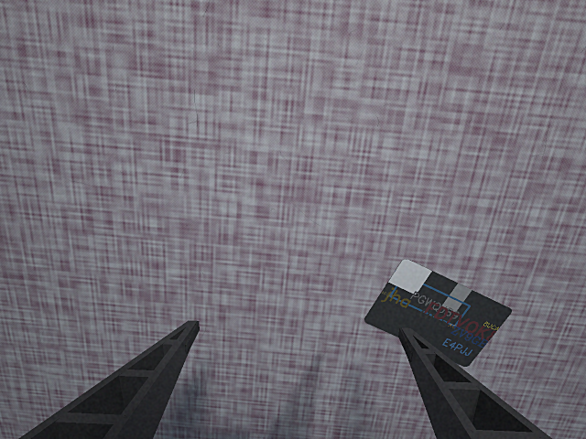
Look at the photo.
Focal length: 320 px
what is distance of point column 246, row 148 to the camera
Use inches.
Around 7.4 inches.
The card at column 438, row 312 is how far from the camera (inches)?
Close to 8.5 inches.
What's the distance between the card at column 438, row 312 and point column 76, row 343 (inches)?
10.3 inches
